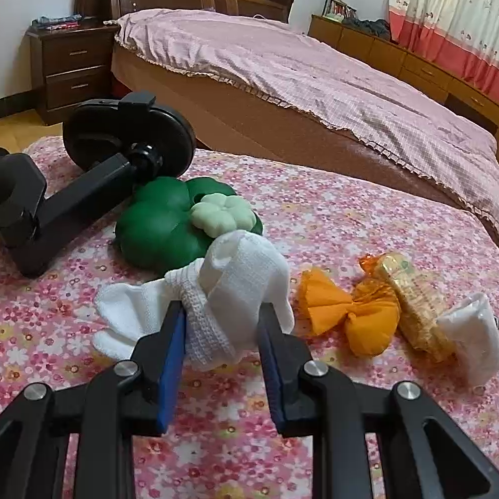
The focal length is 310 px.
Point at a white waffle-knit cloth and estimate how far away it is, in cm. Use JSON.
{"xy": [222, 290], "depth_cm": 10.4}
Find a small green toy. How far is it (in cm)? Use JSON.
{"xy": [158, 238], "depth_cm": 17.3}
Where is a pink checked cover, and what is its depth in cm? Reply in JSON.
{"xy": [255, 55], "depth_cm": 111.2}
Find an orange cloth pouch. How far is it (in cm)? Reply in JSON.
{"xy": [369, 310], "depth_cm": 15.8}
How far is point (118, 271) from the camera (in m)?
0.177
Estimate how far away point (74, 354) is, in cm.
13.2
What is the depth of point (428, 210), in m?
0.312
